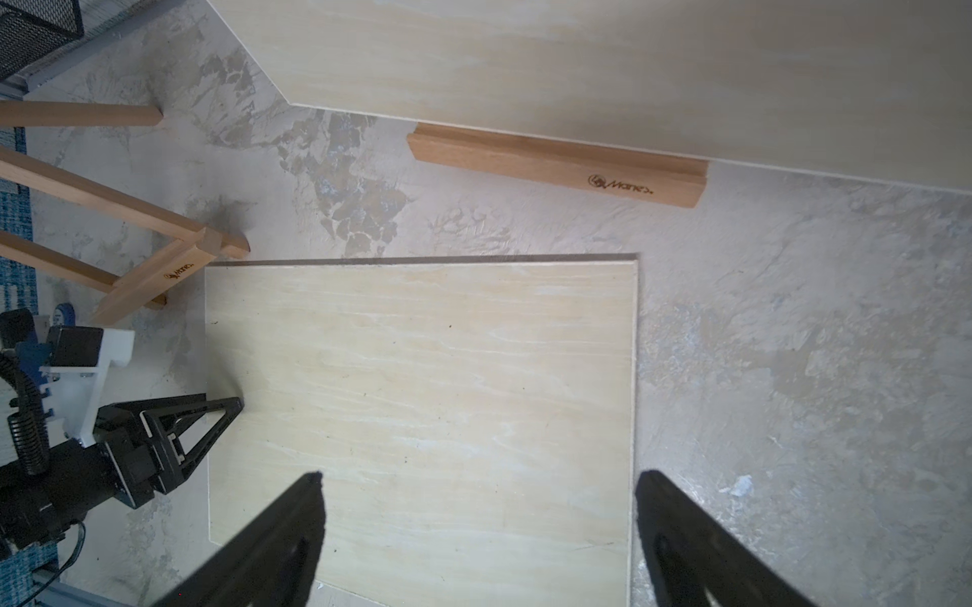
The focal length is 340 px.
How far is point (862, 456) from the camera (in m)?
0.21
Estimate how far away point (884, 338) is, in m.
0.21
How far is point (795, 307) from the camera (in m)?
0.22
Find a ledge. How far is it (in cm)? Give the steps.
Pixel: (558, 165)
Edges: (409, 146), (706, 185)
Apparent span = √((706 − 409)² + (185 − 146)²) = 300 px
Actual span ≈ 19.0 cm
Depth = focal length × actual span ÷ apparent span = 340 × 19.0 ÷ 300 = 21.5 cm
